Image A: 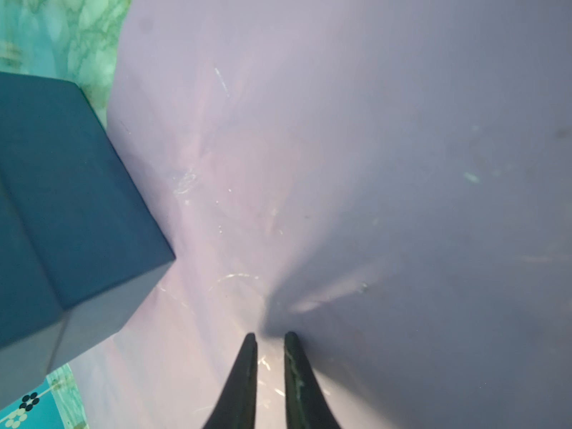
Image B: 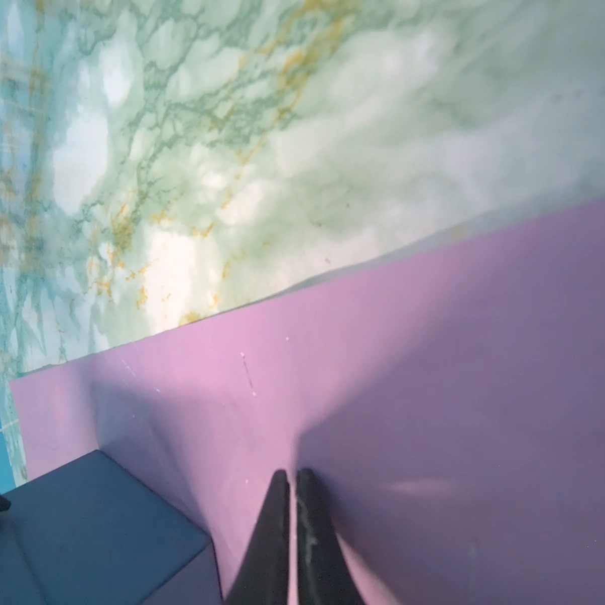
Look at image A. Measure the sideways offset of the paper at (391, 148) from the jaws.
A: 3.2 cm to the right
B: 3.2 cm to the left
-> A
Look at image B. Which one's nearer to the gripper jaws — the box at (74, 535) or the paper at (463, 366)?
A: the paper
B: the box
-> A
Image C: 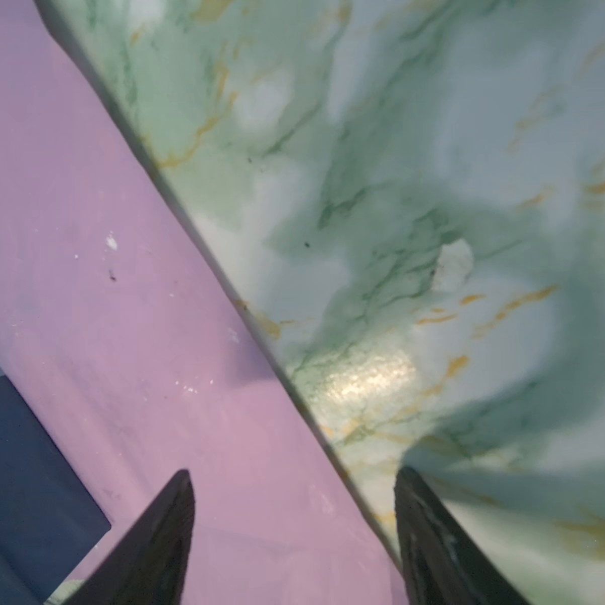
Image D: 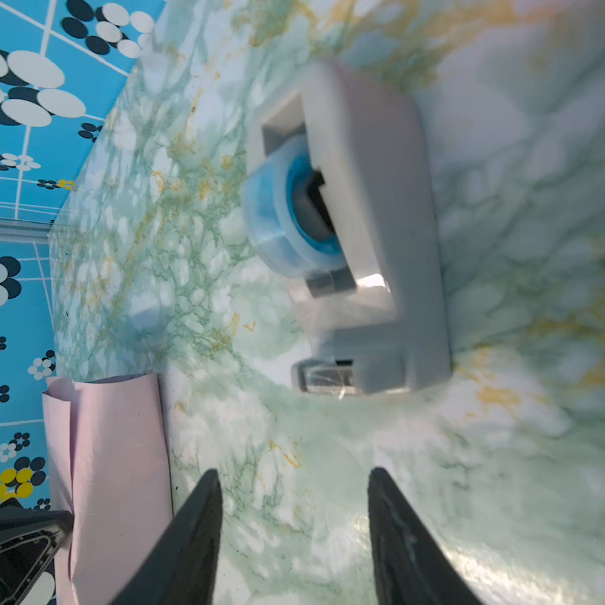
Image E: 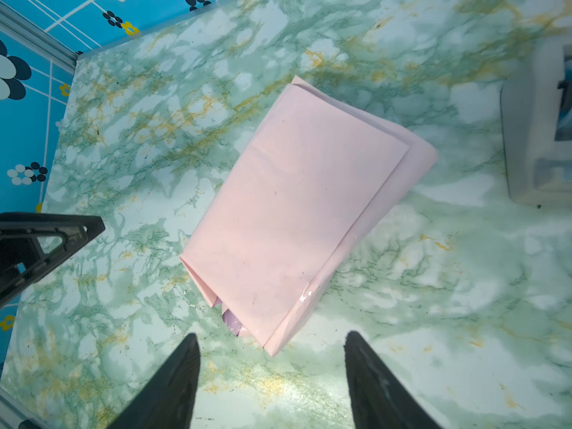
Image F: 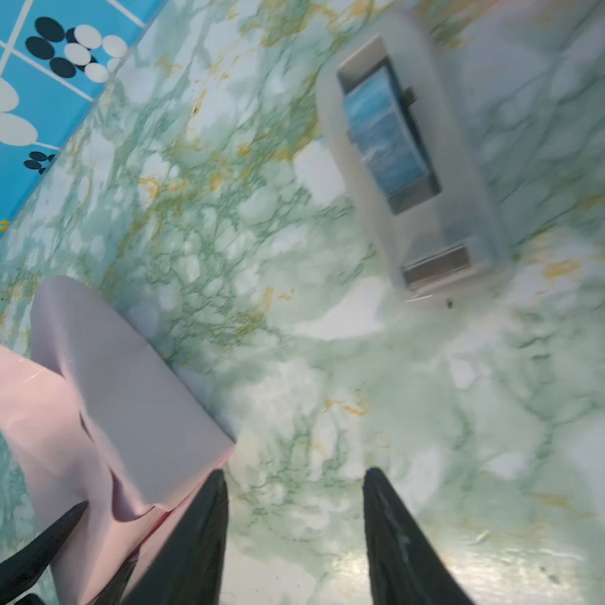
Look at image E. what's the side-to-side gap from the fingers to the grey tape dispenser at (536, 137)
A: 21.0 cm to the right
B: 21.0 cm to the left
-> A
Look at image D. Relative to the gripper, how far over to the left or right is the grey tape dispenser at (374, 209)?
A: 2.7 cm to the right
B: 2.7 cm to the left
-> A
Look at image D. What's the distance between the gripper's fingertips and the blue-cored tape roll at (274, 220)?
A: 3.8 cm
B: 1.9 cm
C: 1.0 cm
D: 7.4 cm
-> D
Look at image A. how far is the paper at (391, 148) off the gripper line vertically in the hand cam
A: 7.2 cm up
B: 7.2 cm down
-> A
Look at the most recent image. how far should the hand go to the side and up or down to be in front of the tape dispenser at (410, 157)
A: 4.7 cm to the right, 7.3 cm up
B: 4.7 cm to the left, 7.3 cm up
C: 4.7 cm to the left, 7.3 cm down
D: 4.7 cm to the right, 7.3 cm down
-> A
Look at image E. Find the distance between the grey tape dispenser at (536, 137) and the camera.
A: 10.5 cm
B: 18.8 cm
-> B
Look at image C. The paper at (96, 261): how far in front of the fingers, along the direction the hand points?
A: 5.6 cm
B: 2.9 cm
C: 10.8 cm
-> A
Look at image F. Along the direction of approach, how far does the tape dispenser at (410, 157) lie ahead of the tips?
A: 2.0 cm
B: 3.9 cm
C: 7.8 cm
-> C
